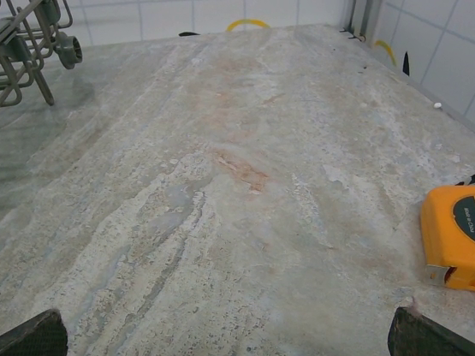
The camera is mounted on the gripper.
Teleop check — nudging the hand 4.6 cm forward, would it still be short of the orange tape measure at pixel (458, 226)? Answer in JSON. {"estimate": true}
Please report the left/right offset of the orange tape measure at pixel (458, 226) from the gripper. Measure in cm. Answer in JSON. Positive means right. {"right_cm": 11.2}
